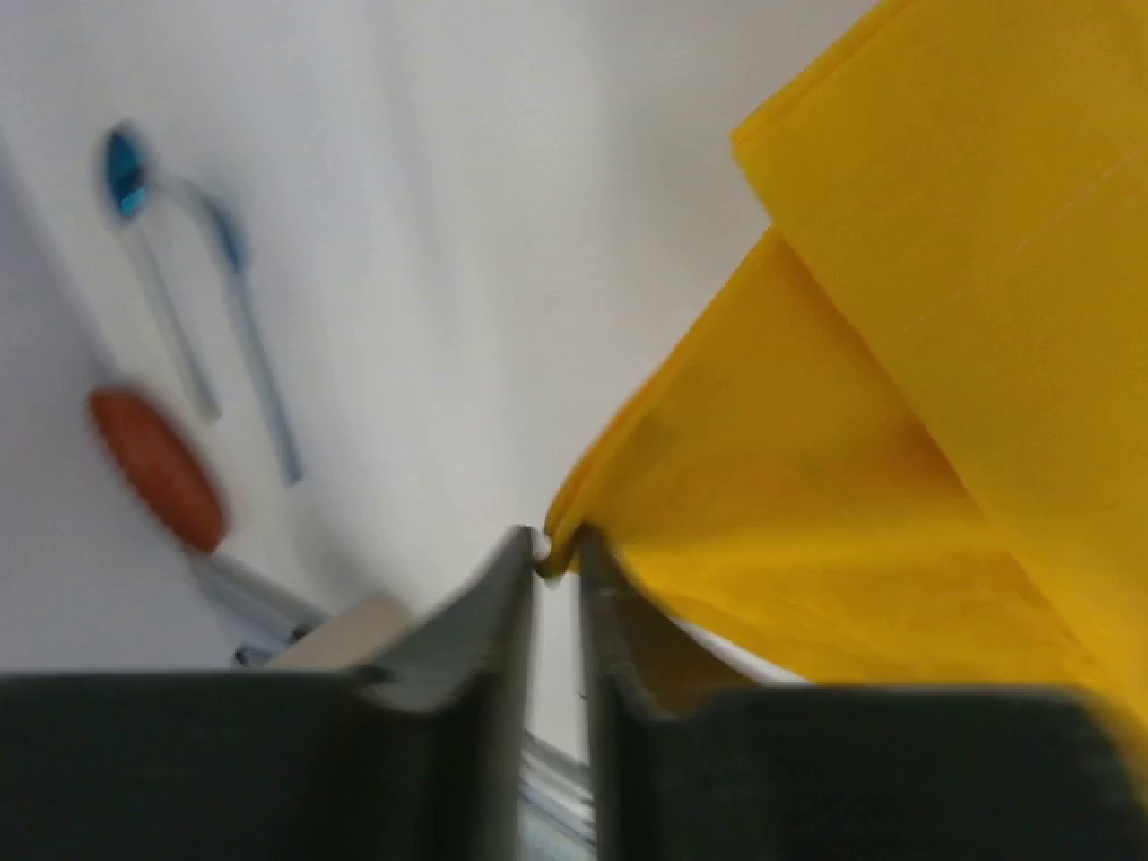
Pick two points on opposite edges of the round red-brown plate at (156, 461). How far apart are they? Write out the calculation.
Actual size ≈ 17.3 cm
Opposite edges: (100, 387), (218, 543)
Size in the image = √((218 - 100)² + (543 - 387)²) = 196 px
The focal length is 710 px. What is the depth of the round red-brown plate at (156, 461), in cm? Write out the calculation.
Distance = focal length × actual size / size in the image = 710 × 17.3 / 196 = 62.7 cm
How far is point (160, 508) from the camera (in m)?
0.646
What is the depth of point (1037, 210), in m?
0.135
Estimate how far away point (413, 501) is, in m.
0.416
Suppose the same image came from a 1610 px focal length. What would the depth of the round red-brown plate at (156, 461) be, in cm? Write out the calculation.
Distance = focal length × actual size / size in the image = 1610 × 17.3 / 196 = 142.1 cm
